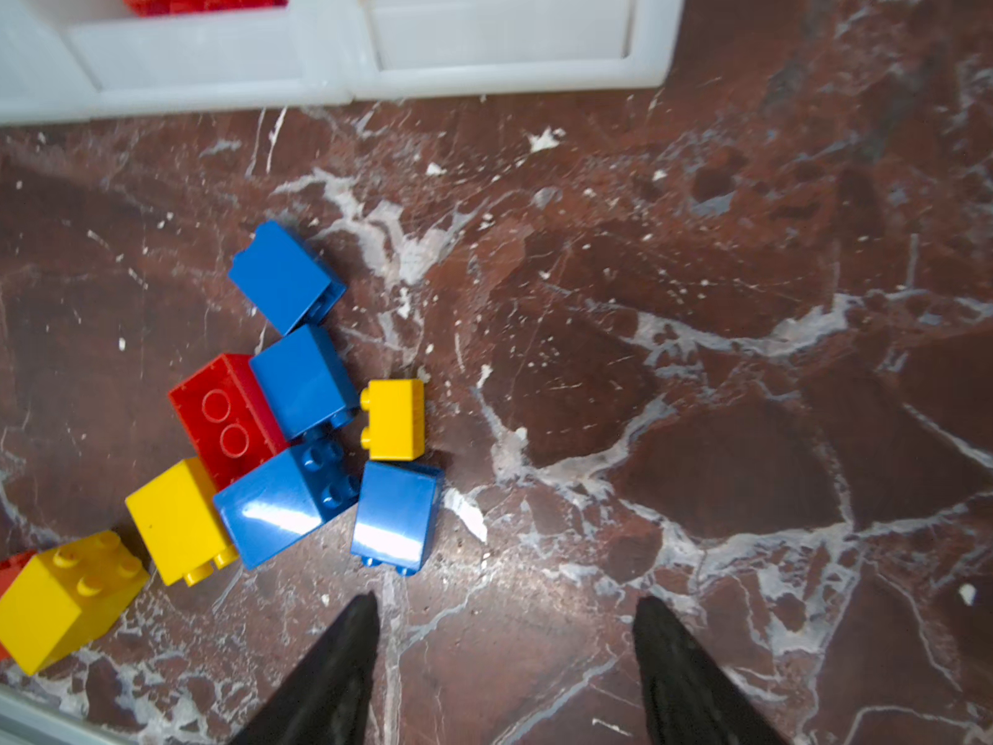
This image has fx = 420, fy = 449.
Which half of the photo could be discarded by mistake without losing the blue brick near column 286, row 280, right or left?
Right
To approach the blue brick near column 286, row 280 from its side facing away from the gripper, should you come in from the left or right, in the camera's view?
Left
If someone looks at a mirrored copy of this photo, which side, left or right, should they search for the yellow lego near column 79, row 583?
Right
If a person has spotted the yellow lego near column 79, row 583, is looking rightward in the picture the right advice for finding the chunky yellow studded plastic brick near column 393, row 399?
Yes
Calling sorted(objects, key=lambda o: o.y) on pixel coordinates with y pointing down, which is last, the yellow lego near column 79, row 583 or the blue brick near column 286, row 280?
The yellow lego
